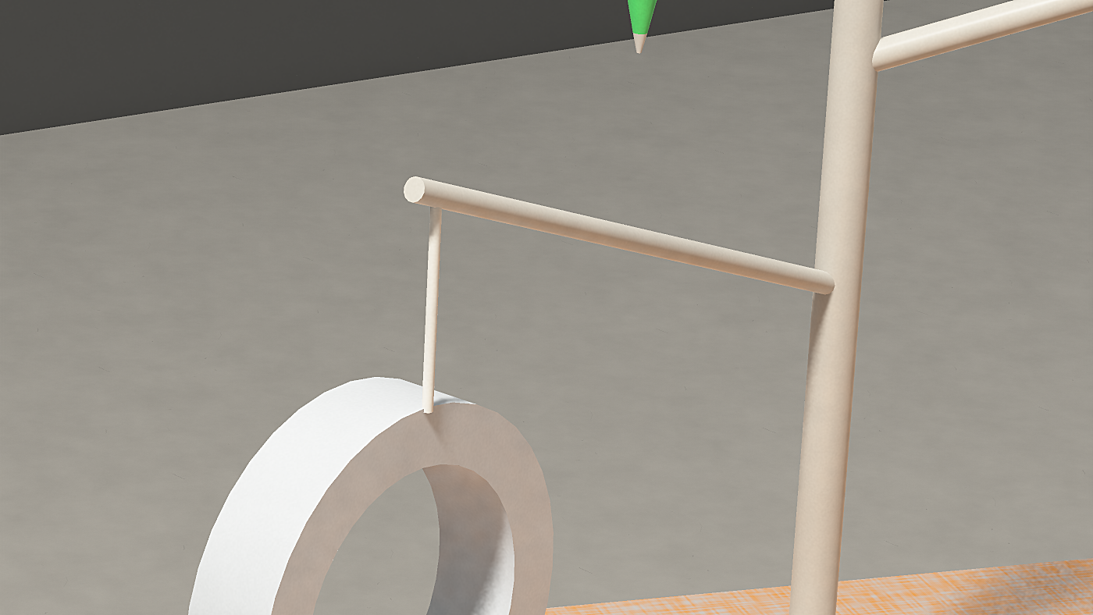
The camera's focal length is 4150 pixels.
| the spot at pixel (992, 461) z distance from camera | 11.8 ft. |
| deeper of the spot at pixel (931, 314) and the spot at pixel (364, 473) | The spot at pixel (931, 314). |
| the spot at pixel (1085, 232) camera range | 13.8 ft. |
